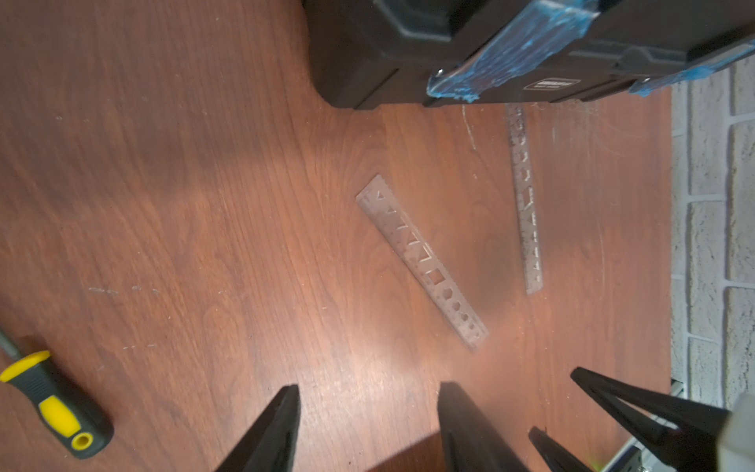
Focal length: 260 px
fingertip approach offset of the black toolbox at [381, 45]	7.8 cm
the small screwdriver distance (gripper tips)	17.7 cm
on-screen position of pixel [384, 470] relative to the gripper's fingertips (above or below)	below
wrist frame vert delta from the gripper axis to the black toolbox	10.7 cm up
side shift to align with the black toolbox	0.4 cm right
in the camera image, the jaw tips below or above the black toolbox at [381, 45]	below
